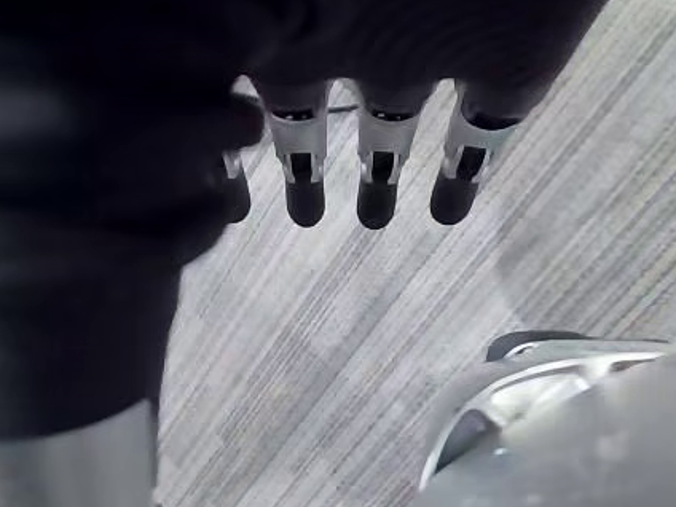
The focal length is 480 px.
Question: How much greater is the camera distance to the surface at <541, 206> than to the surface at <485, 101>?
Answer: About 46.8 centimeters.

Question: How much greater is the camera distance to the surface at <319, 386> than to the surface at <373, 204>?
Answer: About 45.6 centimeters.

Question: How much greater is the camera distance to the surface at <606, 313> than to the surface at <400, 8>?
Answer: About 47.1 centimeters.

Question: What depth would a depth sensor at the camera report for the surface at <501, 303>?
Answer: Somewhere near 58.4 centimeters.

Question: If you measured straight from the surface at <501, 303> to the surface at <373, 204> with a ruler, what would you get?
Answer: My estimate is 43.4 centimeters.

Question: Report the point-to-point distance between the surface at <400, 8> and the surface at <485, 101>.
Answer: The distance is about 3.8 centimeters.

